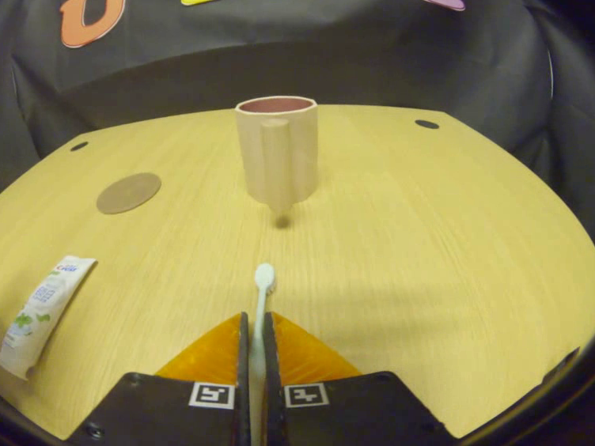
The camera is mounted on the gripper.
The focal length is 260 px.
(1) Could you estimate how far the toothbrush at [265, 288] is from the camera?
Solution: 17 centimeters.
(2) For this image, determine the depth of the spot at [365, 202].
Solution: 25 centimeters.
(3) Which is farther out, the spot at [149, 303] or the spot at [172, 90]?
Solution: The spot at [172, 90].
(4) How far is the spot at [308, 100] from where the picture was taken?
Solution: 22 centimeters.
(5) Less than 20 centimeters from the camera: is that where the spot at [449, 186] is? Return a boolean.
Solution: False
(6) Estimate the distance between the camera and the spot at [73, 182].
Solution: 31 centimeters.
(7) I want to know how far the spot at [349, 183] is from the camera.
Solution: 28 centimeters.
